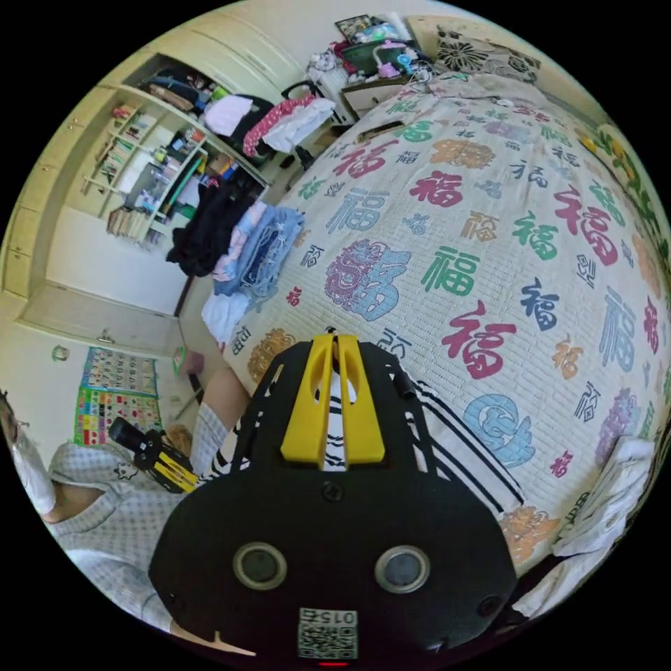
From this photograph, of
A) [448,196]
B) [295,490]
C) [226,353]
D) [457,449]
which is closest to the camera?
[295,490]

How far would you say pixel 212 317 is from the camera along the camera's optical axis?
0.59 m

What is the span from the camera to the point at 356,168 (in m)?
0.45

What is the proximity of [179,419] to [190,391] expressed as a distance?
359mm

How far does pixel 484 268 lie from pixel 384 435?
343mm

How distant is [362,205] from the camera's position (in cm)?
41.3

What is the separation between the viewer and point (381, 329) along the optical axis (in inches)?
13.38

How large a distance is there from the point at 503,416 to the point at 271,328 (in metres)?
0.51

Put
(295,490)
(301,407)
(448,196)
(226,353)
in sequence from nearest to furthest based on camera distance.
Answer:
(295,490), (301,407), (448,196), (226,353)

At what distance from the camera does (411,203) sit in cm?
34.9

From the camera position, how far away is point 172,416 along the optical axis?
1114mm

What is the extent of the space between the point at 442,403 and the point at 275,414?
279 millimetres

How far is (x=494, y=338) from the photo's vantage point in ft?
0.79

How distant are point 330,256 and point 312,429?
1.397 feet

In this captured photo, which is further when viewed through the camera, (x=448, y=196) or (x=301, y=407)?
(x=448, y=196)

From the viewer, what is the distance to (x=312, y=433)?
0.07 metres

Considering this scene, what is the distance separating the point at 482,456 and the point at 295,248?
60.6cm

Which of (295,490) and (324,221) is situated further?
(324,221)

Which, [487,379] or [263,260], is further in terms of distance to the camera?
[263,260]

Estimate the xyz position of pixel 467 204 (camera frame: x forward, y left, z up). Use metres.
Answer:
(0.285, -0.269, 0.272)

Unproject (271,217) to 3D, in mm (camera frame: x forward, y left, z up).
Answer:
(435, 160, 313)

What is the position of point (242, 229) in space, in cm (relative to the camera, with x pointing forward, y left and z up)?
(40.0, 21.8, 26.4)

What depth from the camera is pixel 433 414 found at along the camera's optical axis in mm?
268
